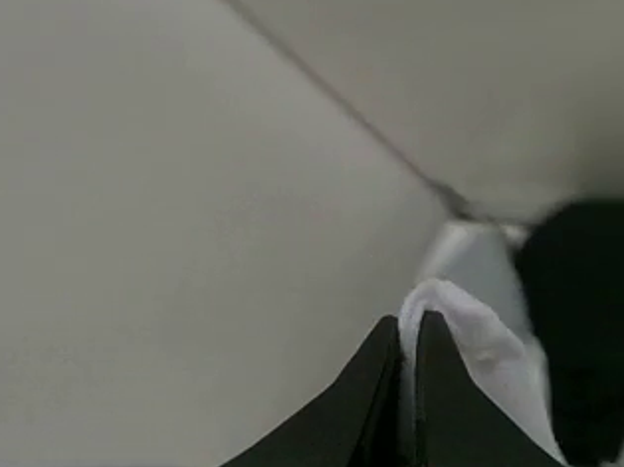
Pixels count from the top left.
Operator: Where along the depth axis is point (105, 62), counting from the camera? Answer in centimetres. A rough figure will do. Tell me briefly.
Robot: Point (105, 62) lies at roughly 70 centimetres from the camera.
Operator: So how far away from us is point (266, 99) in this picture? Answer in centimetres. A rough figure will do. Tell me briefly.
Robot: Looking through the camera, point (266, 99) is about 77 centimetres away.
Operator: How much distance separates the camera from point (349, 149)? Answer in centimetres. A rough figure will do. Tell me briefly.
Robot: Measured from the camera, point (349, 149) is 83 centimetres away.
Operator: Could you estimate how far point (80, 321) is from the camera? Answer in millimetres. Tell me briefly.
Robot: The distance between the lens and point (80, 321) is 703 millimetres.
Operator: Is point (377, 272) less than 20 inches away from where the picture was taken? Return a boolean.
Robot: False
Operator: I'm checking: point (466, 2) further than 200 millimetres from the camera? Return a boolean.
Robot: True
